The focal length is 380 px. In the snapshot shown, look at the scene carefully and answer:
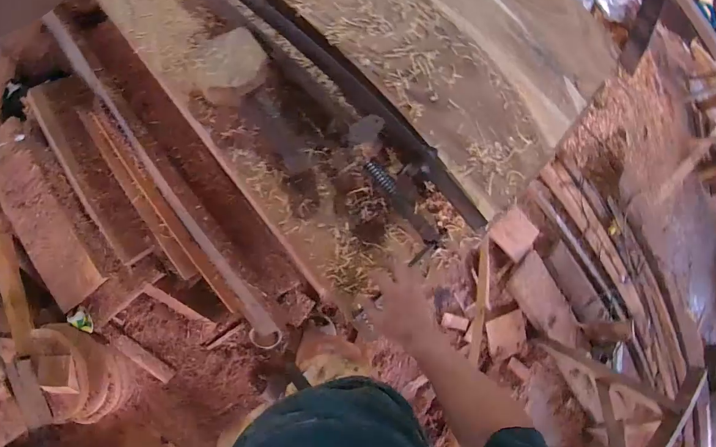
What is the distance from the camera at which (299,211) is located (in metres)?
0.64

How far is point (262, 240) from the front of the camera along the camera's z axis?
1224mm

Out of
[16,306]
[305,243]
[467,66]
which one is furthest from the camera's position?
[16,306]

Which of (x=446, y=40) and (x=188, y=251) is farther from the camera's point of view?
(x=188, y=251)

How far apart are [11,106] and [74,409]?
135.3 cm

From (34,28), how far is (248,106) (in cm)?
198.7

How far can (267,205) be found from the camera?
635 mm

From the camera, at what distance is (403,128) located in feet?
2.06

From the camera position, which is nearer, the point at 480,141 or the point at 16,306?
the point at 480,141

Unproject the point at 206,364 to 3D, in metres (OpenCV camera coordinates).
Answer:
(-0.524, 0.520, 1.211)

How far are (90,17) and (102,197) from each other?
93.4cm

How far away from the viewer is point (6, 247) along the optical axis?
0.92 m

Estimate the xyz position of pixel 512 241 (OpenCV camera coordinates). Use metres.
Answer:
(0.686, 0.079, 1.554)

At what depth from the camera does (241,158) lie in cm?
64.5

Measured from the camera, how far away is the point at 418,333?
1.672 ft

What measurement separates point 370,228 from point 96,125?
1.09 m

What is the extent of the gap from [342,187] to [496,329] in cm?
116.1

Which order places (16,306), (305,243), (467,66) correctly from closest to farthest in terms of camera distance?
(305,243)
(467,66)
(16,306)

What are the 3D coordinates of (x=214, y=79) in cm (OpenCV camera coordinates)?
(-24.3, -25.5, 59.1)

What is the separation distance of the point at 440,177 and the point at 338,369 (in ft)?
1.21

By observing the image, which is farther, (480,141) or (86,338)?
(86,338)

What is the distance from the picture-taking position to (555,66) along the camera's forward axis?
77.9cm

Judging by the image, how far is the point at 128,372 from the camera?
108.5 centimetres
